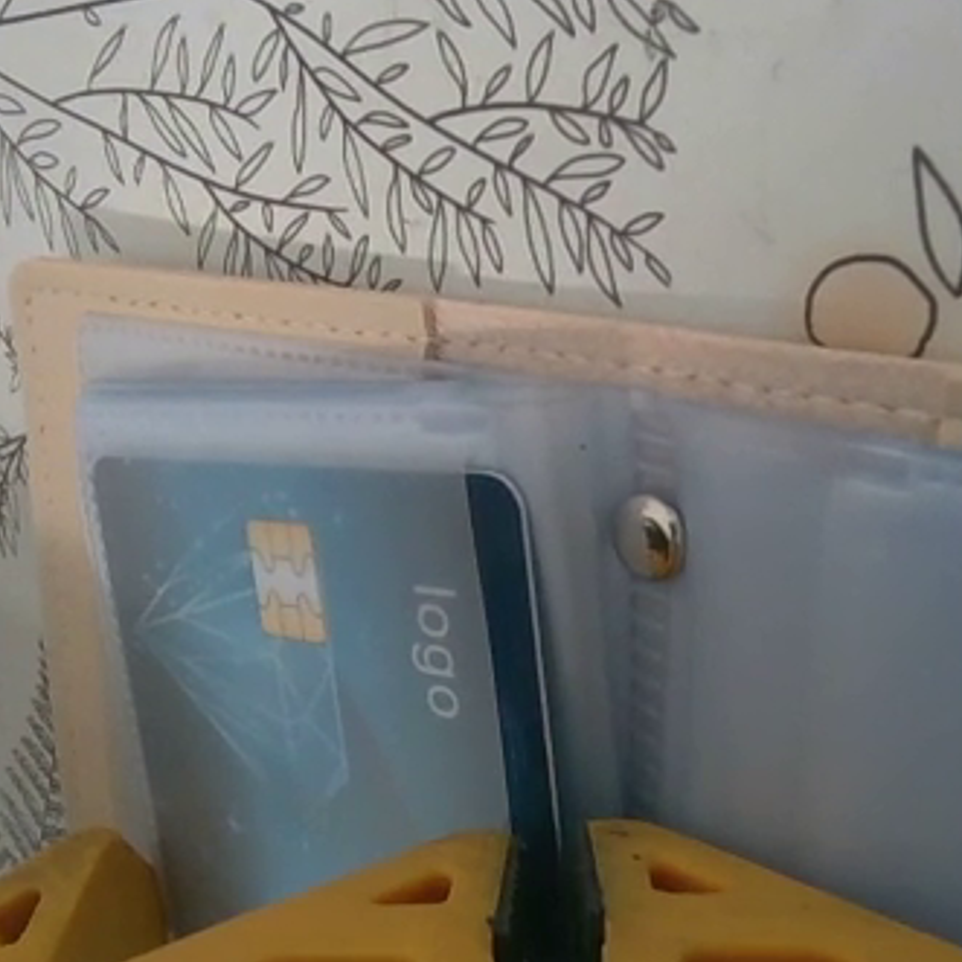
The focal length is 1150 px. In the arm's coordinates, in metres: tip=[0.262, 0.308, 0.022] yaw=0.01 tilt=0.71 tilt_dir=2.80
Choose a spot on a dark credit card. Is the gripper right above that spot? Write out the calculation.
Dark credit card: at (518, 643)
Where the gripper would land: (609, 840)
Offset right in the image ≈ -0.002 m
Offset up in the image ≈ 0.021 m
Image right, in the arm's axes = (cos(yaw), sin(yaw)) = (cos(0.01), sin(0.01)) = (1.000, 0.010)
Image up, in the arm's axes = (-sin(yaw), cos(yaw)) = (-0.010, 1.000)
Move = offset right × image right + offset up × image up = -0.002 × (1.000, 0.010) + 0.021 × (-0.010, 1.000) = (-0.002, 0.021) m
Goal = tip + move = (0.262, 0.308) + (-0.002, 0.021) = (0.260, 0.329) m
Length of the move = √((-0.002)² + 0.021²) = 0.021 m
Lined up (within 0.02 m)? 0.021 ≥ 0.02, so no
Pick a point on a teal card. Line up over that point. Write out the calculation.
Teal card: at (309, 643)
Where the gripper would land: (609, 840)
Offset right in the image ≈ -0.024 m
Offset up in the image ≈ 0.015 m
Image right, in the arm's axes = (cos(yaw), sin(yaw)) = (cos(0.01), sin(0.01)) = (1.000, 0.010)
Image up, in the arm's axes = (-sin(yaw), cos(yaw)) = (-0.010, 1.000)
Move = offset right × image right + offset up × image up = -0.024 × (1.000, 0.010) + 0.015 × (-0.010, 1.000) = (-0.024, 0.015) m
Goal = tip + move = (0.262, 0.308) + (-0.024, 0.015) = (0.238, 0.323) m
Length of the move = √((-0.024)² + 0.015²) = 0.028 m
Lined up before the move (within 0.02 m)? 0.028 ≥ 0.02, so no
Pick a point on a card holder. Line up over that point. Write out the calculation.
Card holder: at (251, 309)
Where the gripper would land: (609, 840)
Offset right in the image ≈ -0.039 m
Offset up in the image ≈ 0.044 m
Image right, in the arm's axes = (cos(yaw), sin(yaw)) = (cos(0.01), sin(0.01)) = (1.000, 0.010)
Image up, in the arm's axes = (-sin(yaw), cos(yaw)) = (-0.010, 1.000)
Move = offset right × image right + offset up × image up = -0.039 × (1.000, 0.010) + 0.044 × (-0.010, 1.000) = (-0.039, 0.044) m
Goal = tip + move = (0.262, 0.308) + (-0.039, 0.044) = (0.223, 0.352) m
Length of the move = √((-0.039)² + 0.044²) = 0.059 m
Lined up before the move (within 0.02 m)? 0.059 ≥ 0.02, so no
